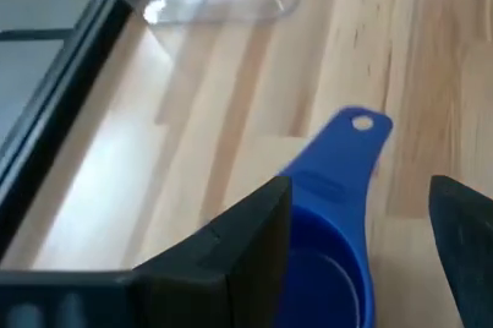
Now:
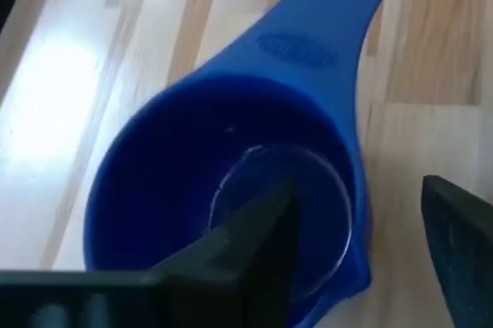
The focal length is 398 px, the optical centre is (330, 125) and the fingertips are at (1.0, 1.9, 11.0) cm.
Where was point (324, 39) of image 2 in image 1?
[340, 178]
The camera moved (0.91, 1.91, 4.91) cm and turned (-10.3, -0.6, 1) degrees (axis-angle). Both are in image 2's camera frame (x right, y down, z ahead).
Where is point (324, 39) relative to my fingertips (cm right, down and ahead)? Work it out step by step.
Match in image 1: (340, 178)
Lens distortion: small
Without the rotation = (340, 178) rotated by (10.3, 0.6, -1) degrees = (344, 106)
Shift in y = 106 − 39 = 67 px
Pixels from centre = 106 − 125 = -19 px
Depth = (focal length × move down − pixels from centre × move ahead) ÷ shift = (398 × 1.91 − (-19) × 4.91) ÷ 67 = (760.18 − (-93.29)) ÷ 67 = 853.47 ÷ 67 = 12.7 cm
Right of the camera = (x − centre x) × depth ÷ focal length = (324 − 330) × 12.7 ÷ 398 = -0.2 cm
Down from the camera = (y − centre y) × depth ÷ focal length = (39 − 125) × 12.7 ÷ 398 = -2.7 cm
Offset = (right, down, depth) − fingertips = (-0.2, -2.7, 12.7) − (1.0, 1.9, 11.0) = (-1.2, -4.6, 1.7) cm
Would closing now pinch that exact spot? no
